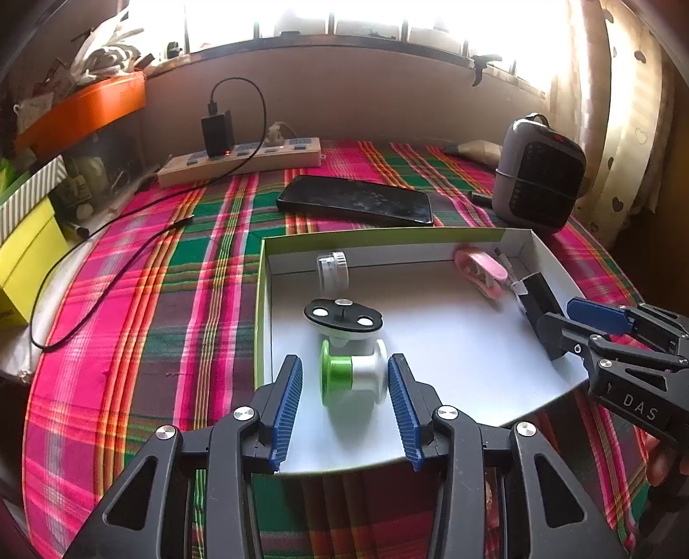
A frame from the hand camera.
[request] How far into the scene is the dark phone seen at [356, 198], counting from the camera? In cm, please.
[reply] 27.5
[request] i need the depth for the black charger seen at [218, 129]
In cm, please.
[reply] 31.6
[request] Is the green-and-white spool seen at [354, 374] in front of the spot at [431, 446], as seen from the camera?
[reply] No
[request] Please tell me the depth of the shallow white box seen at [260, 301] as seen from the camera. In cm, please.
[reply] 14.6
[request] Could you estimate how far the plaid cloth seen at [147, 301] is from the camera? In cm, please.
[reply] 18.0
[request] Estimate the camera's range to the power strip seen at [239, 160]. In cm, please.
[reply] 33.6
